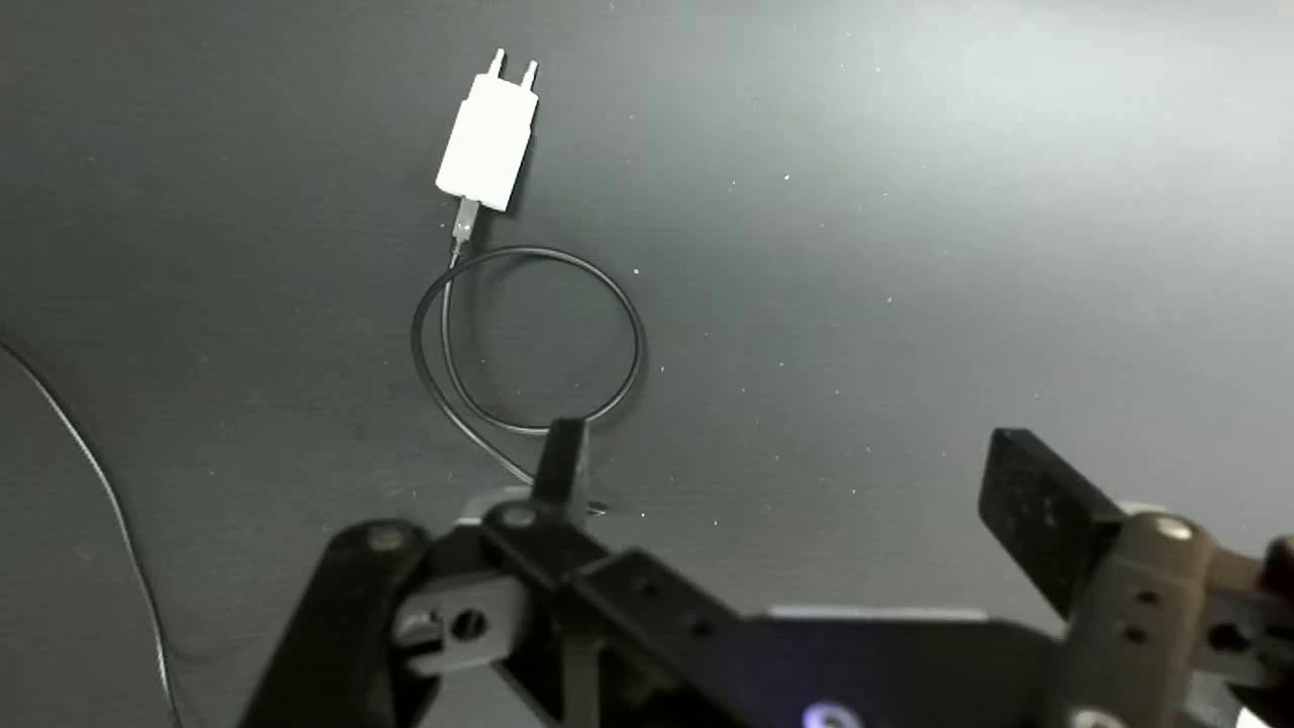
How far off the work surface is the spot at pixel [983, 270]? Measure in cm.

0.0

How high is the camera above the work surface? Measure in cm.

43.2

